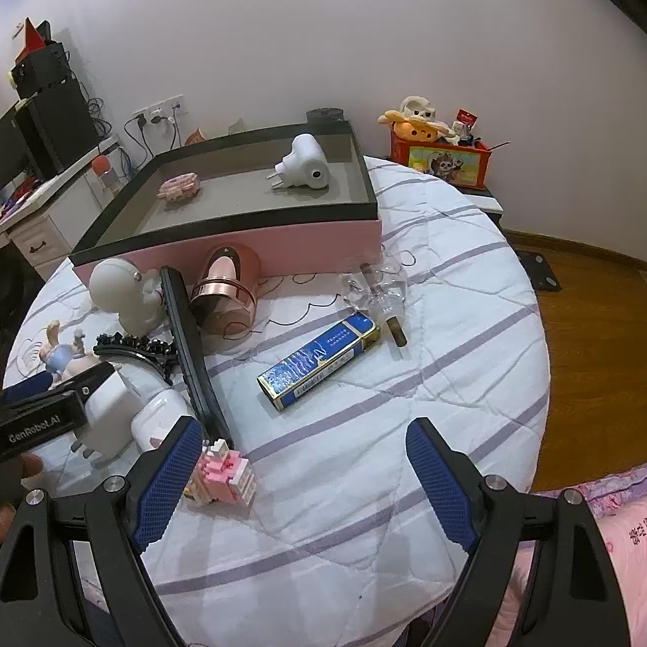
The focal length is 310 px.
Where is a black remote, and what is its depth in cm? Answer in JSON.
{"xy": [190, 343], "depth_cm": 17.0}
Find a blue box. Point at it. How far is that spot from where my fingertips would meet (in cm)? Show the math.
Where the fingertips would meet: pixel (304, 425), depth ≈ 12.9 cm
Blue box: pixel (318, 363), depth ≈ 17.8 cm
Forward = object depth − fingertip depth = 17.8 − 12.9 = 4.9 cm
Right of the fingertips ≈ 0.8 cm
Down from the fingertips ≈ -2.4 cm
Straight-line distance = √(forward² + right² + down²) = √(4.9² + 0.8² + (-2.4)²) = 5.5 cm
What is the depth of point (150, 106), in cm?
86.9
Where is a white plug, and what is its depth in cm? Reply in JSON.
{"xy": [302, 164], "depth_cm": 28.3}
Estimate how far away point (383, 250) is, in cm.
24.4
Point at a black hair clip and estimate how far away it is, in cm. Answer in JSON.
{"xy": [134, 348], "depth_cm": 21.1}
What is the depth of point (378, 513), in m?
0.135
